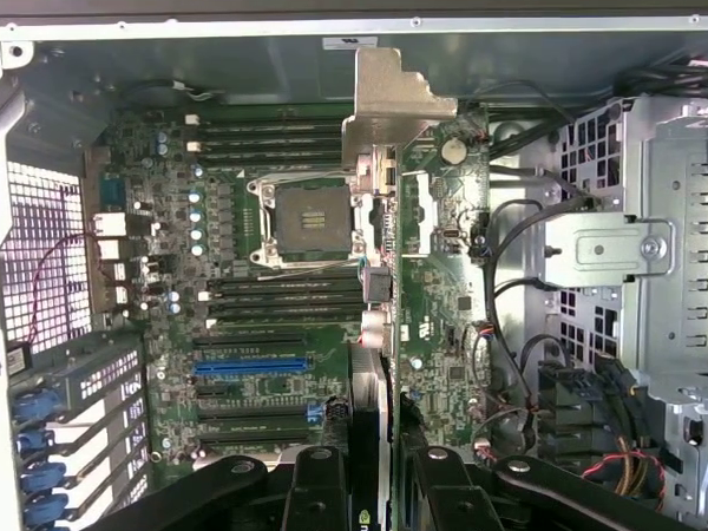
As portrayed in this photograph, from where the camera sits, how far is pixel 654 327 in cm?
30.8

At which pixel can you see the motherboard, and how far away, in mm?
(271, 224), 370 mm

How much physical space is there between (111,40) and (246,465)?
0.22 m

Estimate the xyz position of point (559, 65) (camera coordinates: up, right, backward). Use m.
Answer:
(0.126, 0.129, -0.294)

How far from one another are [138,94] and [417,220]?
22.0 centimetres

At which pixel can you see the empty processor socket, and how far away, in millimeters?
(306,220), 370 millimeters

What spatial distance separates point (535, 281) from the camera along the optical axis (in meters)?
0.39

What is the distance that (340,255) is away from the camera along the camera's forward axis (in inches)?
14.71

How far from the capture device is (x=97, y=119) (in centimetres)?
30.1

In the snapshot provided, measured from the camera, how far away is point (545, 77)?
12.60 inches

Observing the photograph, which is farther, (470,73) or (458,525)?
(470,73)

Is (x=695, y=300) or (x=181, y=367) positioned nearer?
(x=695, y=300)

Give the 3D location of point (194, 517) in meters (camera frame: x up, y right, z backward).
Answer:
(-0.045, -0.029, -0.081)

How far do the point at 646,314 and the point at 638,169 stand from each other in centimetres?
9.6

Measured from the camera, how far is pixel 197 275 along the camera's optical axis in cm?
37.2

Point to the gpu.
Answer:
(377,284)

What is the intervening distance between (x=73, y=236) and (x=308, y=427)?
22.8 centimetres

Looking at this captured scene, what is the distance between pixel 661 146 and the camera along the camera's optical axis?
0.30 metres

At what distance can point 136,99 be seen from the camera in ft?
1.07

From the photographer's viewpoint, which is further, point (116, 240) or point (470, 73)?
point (116, 240)
